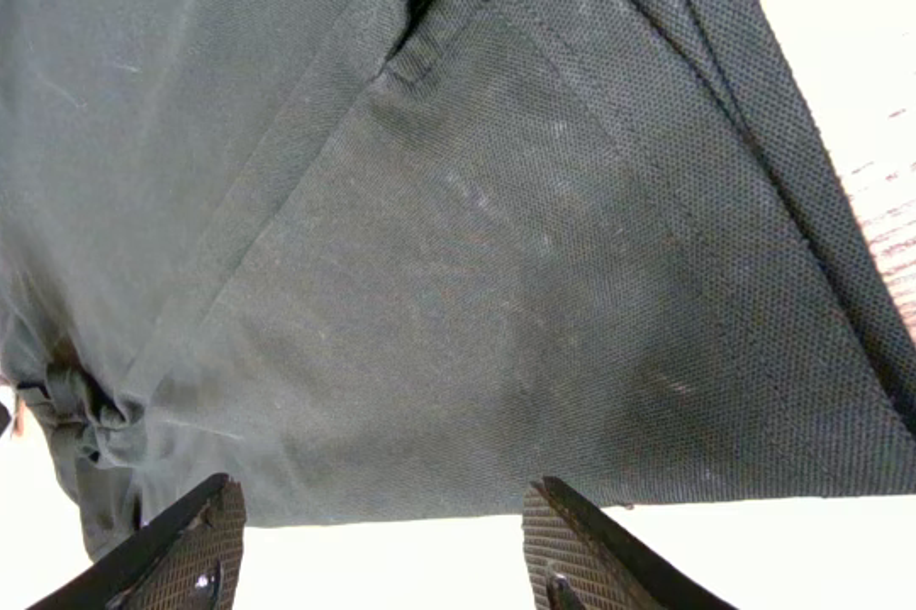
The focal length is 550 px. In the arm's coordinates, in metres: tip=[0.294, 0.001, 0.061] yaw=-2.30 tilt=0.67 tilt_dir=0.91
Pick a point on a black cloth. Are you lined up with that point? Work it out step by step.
Black cloth: pixel (423, 253)
Spot straight below the gripper: (551, 341)
Offset right in the image ~ -0.042 m
Offset up in the image ~ 0.014 m
Image right, in the arm's axes = (cos(yaw), sin(yaw)) = (cos(-2.30), sin(-2.30)) = (-0.666, -0.746)
Image up, in the arm's axes = (-sin(yaw), cos(yaw)) = (0.746, -0.666)
Move = offset right * image right + offset up * image up = -0.042 * (-0.666, -0.746) + 0.014 * (0.746, -0.666) = (0.038, 0.022) m
Goal = tip + move = (0.294, 0.001) + (0.038, 0.022) = (0.332, 0.023) m
Length of the move = sqrt(0.038**2 + 0.022**2) = 0.044 m
Lined up (within 0.02 m)? 0.044 >= 0.02, so no
